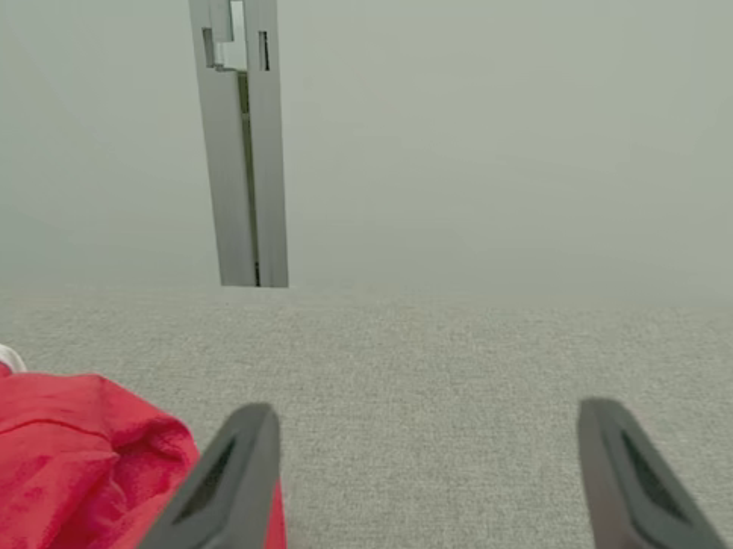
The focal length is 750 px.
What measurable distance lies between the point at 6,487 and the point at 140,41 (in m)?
0.60

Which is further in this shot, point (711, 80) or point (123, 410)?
point (711, 80)

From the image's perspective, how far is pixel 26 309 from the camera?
46.1cm

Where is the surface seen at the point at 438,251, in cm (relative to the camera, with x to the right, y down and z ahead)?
(7.9, -2.2, 80.4)

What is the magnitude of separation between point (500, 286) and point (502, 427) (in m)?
0.48

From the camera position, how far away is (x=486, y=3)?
71.2 cm

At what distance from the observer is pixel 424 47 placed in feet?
2.40

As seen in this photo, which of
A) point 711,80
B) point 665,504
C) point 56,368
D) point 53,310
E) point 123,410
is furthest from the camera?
point 711,80

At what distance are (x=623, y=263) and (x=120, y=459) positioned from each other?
2.119 feet

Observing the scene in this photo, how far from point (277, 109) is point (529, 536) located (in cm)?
57.2

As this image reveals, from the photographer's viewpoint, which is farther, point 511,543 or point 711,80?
point 711,80

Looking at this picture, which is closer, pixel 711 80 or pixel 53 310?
pixel 53 310

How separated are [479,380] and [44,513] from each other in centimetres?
22.6

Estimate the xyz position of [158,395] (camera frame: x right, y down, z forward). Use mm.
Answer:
(-100, 60, 363)

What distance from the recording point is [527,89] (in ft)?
2.42

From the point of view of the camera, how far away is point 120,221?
2.675 feet

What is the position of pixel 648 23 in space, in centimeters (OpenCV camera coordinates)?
(26.1, -22.9, 70.6)

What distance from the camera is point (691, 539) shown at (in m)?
0.08

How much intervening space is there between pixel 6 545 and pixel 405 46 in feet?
2.00

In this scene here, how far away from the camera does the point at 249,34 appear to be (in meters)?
0.74

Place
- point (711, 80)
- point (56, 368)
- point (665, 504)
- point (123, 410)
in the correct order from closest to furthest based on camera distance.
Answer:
point (665, 504), point (123, 410), point (56, 368), point (711, 80)

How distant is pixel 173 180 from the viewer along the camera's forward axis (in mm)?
796

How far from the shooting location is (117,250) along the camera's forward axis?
82.7 cm
